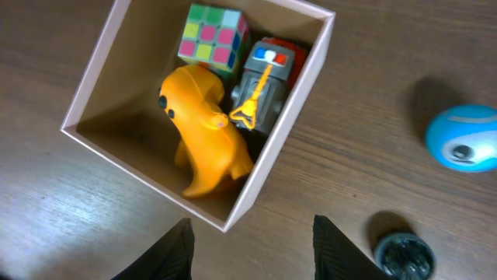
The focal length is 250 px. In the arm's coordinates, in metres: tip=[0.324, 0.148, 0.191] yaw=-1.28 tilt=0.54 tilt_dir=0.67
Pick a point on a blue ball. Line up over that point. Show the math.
Blue ball: pixel (461, 134)
Where the gripper would land: (285, 181)
Offset right in the image ≈ 0.149 m
Offset up in the image ≈ 0.047 m
Image right, in the arm's axes = (cos(yaw), sin(yaw)) = (cos(-1.28), sin(-1.28)) = (0.287, -0.958)
Image up, in the arm's axes = (-sin(yaw), cos(yaw)) = (0.958, 0.287)
Move = offset right · image right + offset up · image up = 0.149 · (0.287, -0.958) + 0.047 · (0.958, 0.287) = (0.088, -0.129) m
Goal = tip + move = (0.324, 0.148) + (0.088, -0.129) = (0.412, 0.019) m
Distance to move = √(0.088² + (-0.129)²) = 0.156 m
Lined up already (within 0.02 m)? 0.156 ≥ 0.02, so no
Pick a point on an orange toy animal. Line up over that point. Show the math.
Orange toy animal: pixel (213, 146)
Where the gripper would land: (285, 181)
Offset right in the image ≈ -0.062 m
Offset up in the image ≈ 0.037 m
Image right, in the arm's axes = (cos(yaw), sin(yaw)) = (cos(-1.28), sin(-1.28)) = (0.287, -0.958)
Image up, in the arm's axes = (-sin(yaw), cos(yaw)) = (0.958, 0.287)
Move = offset right · image right + offset up · image up = -0.062 · (0.287, -0.958) + 0.037 · (0.958, 0.287) = (0.018, 0.070) m
Goal = tip + move = (0.324, 0.148) + (0.018, 0.070) = (0.342, 0.218) m
Distance to move = √(0.018² + 0.070²) = 0.072 m
Lined up already (within 0.02 m)? 0.072 ≥ 0.02, so no
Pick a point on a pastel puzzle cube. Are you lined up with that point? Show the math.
Pastel puzzle cube: pixel (214, 45)
Where the gripper would land: (285, 181)
Offset right in the image ≈ -0.066 m
Offset up in the image ≈ 0.142 m
Image right, in the arm's axes = (cos(yaw), sin(yaw)) = (cos(-1.28), sin(-1.28)) = (0.287, -0.958)
Image up, in the arm's axes = (-sin(yaw), cos(yaw)) = (0.958, 0.287)
Move = offset right · image right + offset up · image up = -0.066 · (0.287, -0.958) + 0.142 · (0.958, 0.287) = (0.117, 0.104) m
Goal = tip + move = (0.324, 0.148) + (0.117, 0.104) = (0.441, 0.252) m
Distance to move = √(0.117² + 0.104²) = 0.157 m
Lined up (within 0.02 m)? 0.157 ≥ 0.02, so no
